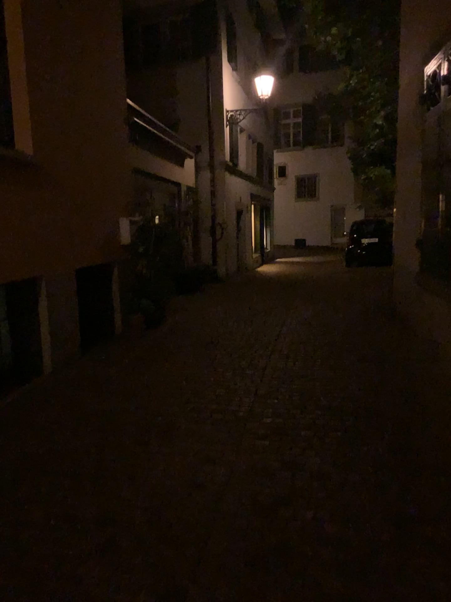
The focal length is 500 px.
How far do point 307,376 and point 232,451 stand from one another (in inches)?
67.1

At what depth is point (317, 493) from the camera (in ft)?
8.96

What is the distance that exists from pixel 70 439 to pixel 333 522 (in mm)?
1861

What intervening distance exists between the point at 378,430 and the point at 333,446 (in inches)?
16.5

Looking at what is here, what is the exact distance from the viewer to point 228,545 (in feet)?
7.65

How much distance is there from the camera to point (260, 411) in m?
3.92

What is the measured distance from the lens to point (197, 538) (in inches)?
93.9

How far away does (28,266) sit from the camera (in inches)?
177

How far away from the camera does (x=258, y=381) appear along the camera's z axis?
4.68 m

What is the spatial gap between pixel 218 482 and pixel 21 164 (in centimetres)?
316

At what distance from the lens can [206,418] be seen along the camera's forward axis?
379 centimetres

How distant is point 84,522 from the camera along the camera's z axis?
251cm

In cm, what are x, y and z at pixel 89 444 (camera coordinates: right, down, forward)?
(-91, 101, 335)

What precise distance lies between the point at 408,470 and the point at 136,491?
1.58m

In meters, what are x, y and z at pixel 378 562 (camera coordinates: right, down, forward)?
(0.67, 1.16, 2.16)

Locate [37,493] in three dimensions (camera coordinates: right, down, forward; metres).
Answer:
(-1.04, 1.10, 2.76)

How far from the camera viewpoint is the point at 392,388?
14.2 feet
